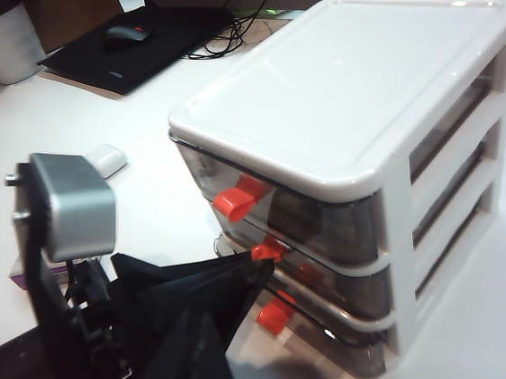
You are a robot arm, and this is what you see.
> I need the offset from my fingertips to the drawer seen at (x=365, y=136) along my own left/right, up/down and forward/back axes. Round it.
right: 6 centimeters, up: 1 centimeter and forward: 9 centimeters
